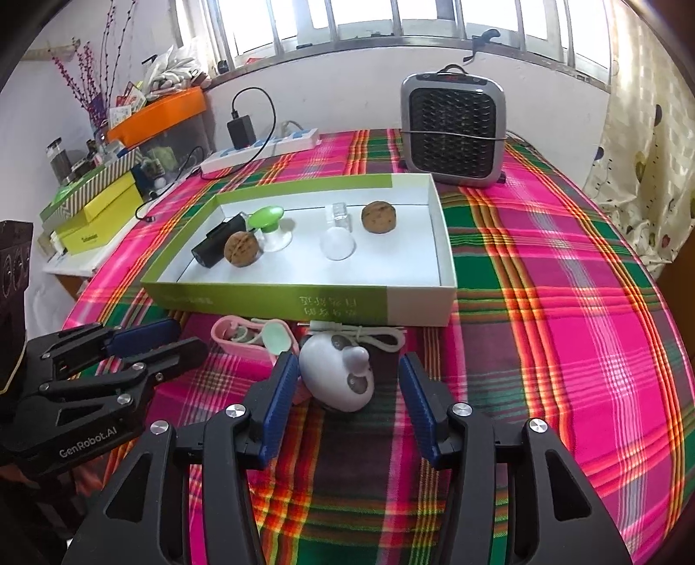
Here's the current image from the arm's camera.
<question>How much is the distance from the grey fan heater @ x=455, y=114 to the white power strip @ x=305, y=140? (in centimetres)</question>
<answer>Just about 29.6 cm.</answer>
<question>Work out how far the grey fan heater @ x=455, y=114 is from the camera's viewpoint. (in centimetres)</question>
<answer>Close to 21.2 cm.</answer>
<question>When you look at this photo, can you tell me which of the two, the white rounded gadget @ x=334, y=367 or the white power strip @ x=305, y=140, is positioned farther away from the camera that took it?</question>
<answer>Looks like the white power strip.</answer>
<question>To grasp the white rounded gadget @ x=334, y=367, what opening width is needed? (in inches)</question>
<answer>I'd estimate 1.7 in.</answer>
